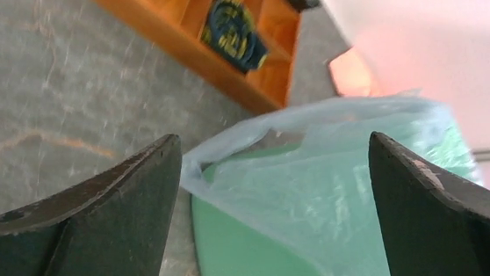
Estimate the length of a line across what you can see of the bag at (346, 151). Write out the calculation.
Physical size ~ 14.9 cm
Edge pixels: (280, 242), (387, 96)
Size in pixels = sqrt((387 - 280)**2 + (242 - 96)**2) = 181 px
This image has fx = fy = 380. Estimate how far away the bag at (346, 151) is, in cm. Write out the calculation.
Distance from the camera = focal length * physical size / size in pixels = 380 * 14.9 / 181 = 31.3 cm
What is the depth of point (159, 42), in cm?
42.3
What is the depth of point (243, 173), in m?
0.32
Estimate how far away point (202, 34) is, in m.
0.43
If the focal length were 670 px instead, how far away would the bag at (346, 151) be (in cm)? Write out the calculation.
Distance from the camera = focal length * physical size / size in pixels = 670 * 14.9 / 181 = 55.2 cm
